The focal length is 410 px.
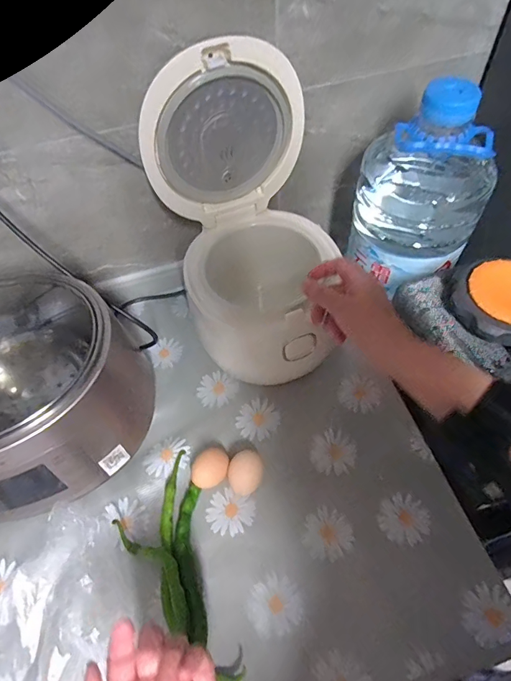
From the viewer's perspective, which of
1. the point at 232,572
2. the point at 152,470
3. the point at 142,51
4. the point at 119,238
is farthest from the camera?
the point at 119,238

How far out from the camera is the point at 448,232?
1.701 feet

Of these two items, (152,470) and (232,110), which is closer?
(232,110)

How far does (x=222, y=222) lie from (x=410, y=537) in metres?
0.46

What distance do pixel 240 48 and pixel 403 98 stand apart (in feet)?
0.89

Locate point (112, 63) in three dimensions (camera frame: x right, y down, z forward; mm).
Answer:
(-147, -285, 423)

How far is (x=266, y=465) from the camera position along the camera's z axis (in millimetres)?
533

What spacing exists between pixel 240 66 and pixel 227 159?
105 millimetres

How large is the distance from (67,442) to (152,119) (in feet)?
1.13

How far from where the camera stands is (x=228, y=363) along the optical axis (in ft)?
1.83

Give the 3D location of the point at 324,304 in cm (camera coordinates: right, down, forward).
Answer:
(6.8, -3.6, 40.6)

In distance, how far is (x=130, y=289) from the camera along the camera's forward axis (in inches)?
25.93

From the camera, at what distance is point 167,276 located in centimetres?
65.9

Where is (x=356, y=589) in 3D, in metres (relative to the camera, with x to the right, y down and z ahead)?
(0.110, 0.272, 0.448)

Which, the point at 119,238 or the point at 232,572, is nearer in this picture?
the point at 232,572

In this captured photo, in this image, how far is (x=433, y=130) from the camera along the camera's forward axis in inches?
18.15

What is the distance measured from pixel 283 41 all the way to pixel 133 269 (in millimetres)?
363

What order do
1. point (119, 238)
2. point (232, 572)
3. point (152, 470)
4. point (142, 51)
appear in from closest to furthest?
point (142, 51) → point (232, 572) → point (152, 470) → point (119, 238)

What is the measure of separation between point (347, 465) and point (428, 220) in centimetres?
32.3

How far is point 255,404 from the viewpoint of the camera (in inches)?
22.63

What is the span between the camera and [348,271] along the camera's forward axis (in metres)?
0.42

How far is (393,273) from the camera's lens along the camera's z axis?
57.5 centimetres

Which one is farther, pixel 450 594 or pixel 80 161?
pixel 80 161
